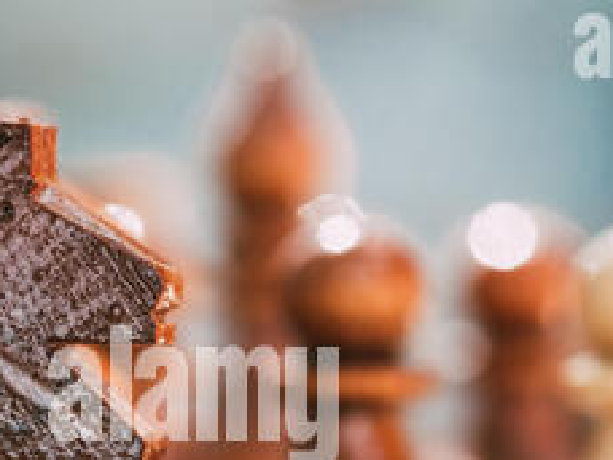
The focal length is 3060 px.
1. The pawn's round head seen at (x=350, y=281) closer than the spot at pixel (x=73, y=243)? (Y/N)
N
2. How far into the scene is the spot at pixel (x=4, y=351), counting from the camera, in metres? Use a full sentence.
The range from the camera to the spot at pixel (x=4, y=351) is 0.253 metres.
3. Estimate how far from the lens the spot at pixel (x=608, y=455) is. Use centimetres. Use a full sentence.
Measured from the camera, the spot at pixel (x=608, y=455) is 30.7 centimetres away.
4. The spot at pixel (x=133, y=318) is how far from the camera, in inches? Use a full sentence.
The spot at pixel (x=133, y=318) sits 10.0 inches from the camera.
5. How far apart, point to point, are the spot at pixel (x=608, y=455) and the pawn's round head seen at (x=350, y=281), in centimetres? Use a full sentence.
The spot at pixel (x=608, y=455) and the pawn's round head seen at (x=350, y=281) are 3.1 centimetres apart.
